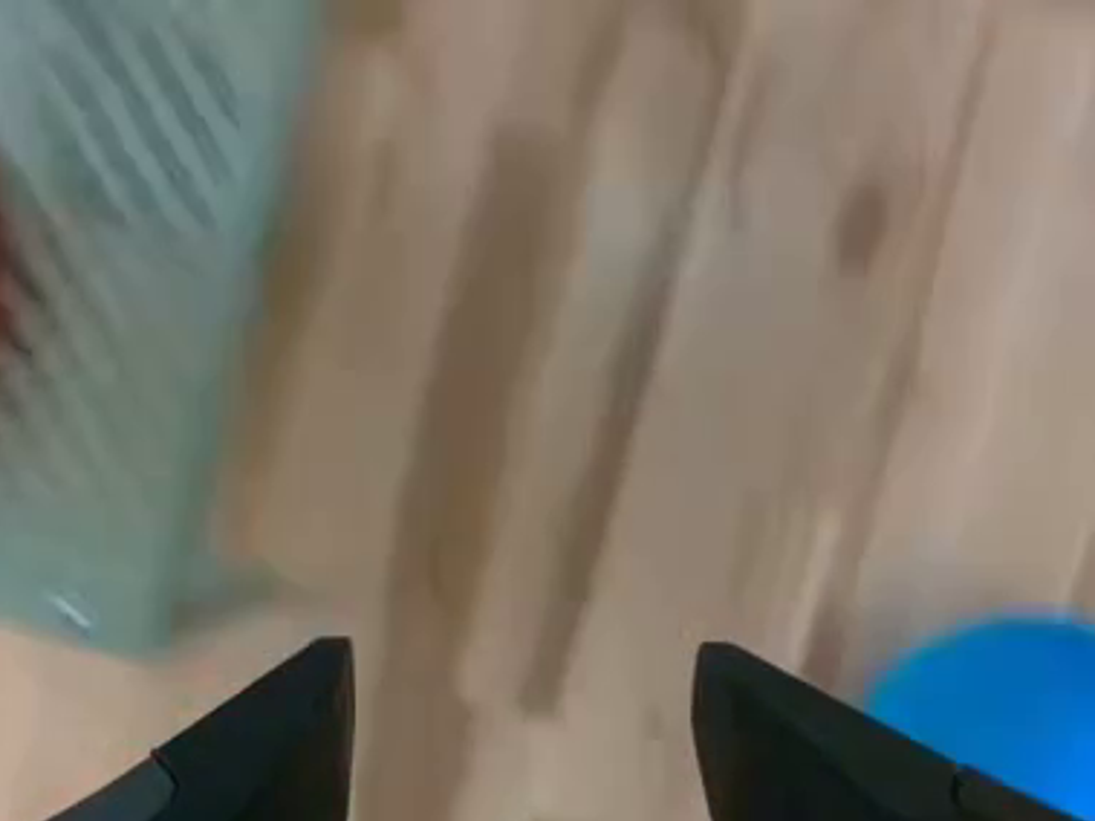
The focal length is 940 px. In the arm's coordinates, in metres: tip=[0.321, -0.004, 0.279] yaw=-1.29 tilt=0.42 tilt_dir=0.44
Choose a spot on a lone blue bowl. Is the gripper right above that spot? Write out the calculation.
Lone blue bowl: pixel (1041, 732)
Where the gripper would land: (530, 617)
Error right in the picture ≈ 0.195 m
Error up in the picture ≈ -0.044 m
Picture right, in the arm's axes = (cos(yaw), sin(yaw)) = (cos(-1.29), sin(-1.29)) = (0.277, -0.961)
Picture up, in the arm's axes = (-sin(yaw), cos(yaw)) = (0.961, 0.277)
Move = error right × picture right + error up × picture up = 0.195 × (0.277, -0.961) + (-0.044) × (0.961, 0.277) = (0.012, -0.200) m
Target = tip + move = (0.321, -0.004) + (0.012, -0.200) = (0.333, -0.204) m
Distance to move = √(0.012² + (-0.200)²) = 0.200 m
Lined up (within 0.02 m)? 0.200 ≥ 0.02, so no
